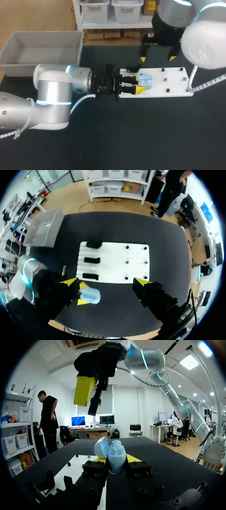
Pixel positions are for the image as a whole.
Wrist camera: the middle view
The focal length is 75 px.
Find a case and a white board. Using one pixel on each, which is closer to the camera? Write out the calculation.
Case: pixel (90, 295), depth ≈ 14.8 cm
White board: pixel (117, 262), depth ≈ 28.2 cm
Depths: 14.8 < 28.2
Closer to the camera: case
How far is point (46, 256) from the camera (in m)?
0.314
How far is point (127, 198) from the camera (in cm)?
132.7
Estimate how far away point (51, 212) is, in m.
0.318
